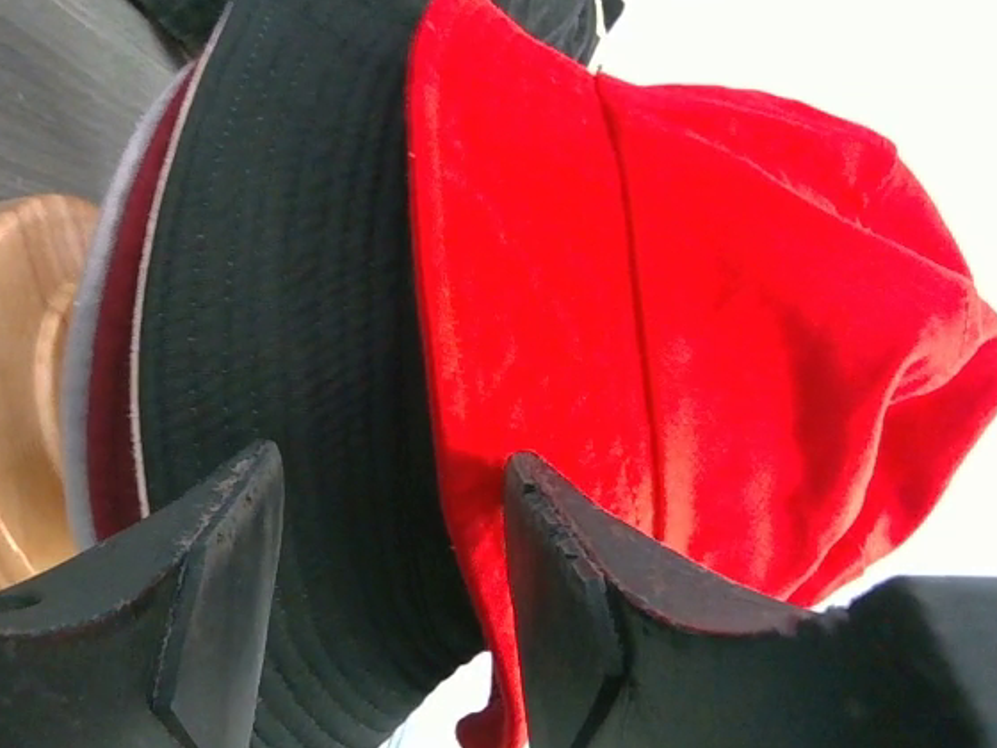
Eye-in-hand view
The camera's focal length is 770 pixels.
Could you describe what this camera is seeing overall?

Two dark gripper fingers reach in from the bottom towards a bright red piece of soft fabric and a black, stitched, brim-like piece beside it. Grey and dark red layers show along the black piece's left edge, next to something wooden and a grey surface. The background on the right is bright white.

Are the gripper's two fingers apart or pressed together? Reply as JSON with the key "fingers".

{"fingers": "apart"}

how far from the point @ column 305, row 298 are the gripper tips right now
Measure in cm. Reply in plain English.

3.9 cm in a straight line.

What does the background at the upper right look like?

Plain, bright white

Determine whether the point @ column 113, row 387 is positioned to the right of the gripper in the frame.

No.

